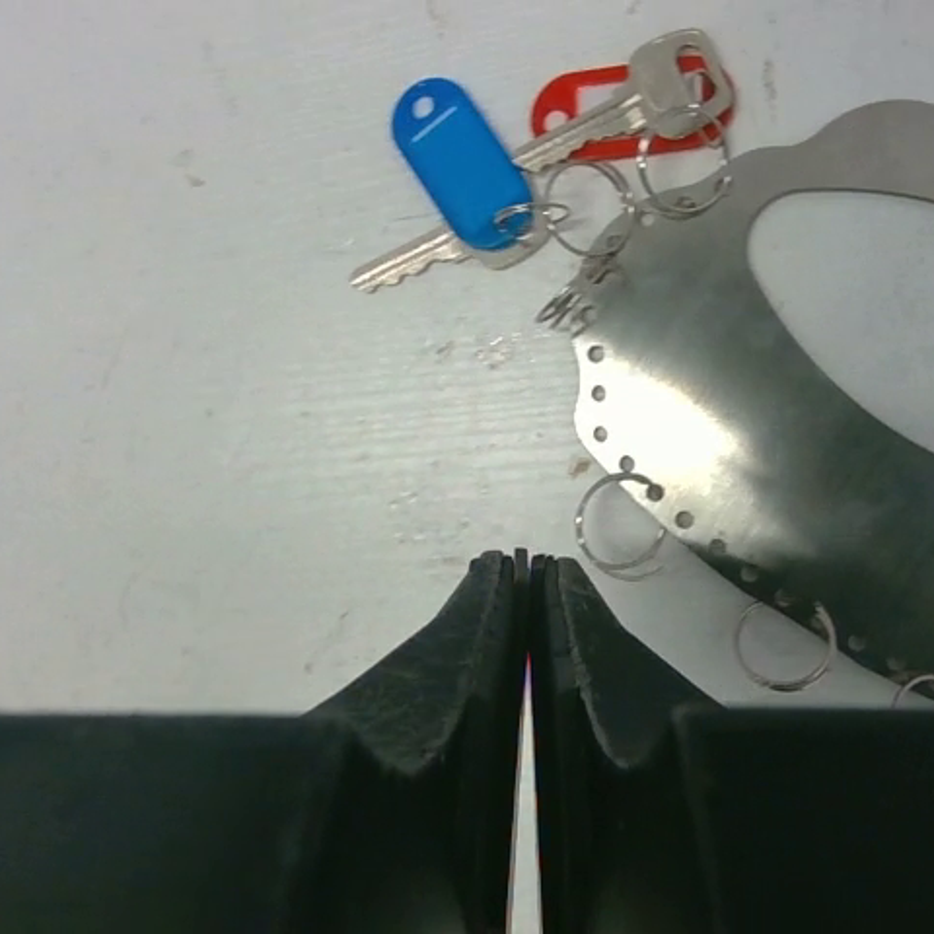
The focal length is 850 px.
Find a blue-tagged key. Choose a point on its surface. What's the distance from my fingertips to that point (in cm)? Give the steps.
Where the fingertips would meet: pixel (527, 569), depth ~ 14.9 cm
Blue-tagged key: pixel (444, 137), depth ~ 21.1 cm
Forward = object depth - fingertip depth = 21.1 - 14.9 = 6.2 cm
Right of the fingertips ~ -2.2 cm
Down from the fingertips ~ -10.1 cm
Total distance = sqrt(forward**2 + right**2 + down**2) = sqrt(6.2**2 + (-2.2)**2 + (-10.1)**2) = 12.1 cm
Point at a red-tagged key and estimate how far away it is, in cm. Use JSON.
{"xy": [559, 96], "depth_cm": 20.9}
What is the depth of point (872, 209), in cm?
19.5
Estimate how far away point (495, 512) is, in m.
0.214
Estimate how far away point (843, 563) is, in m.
0.196
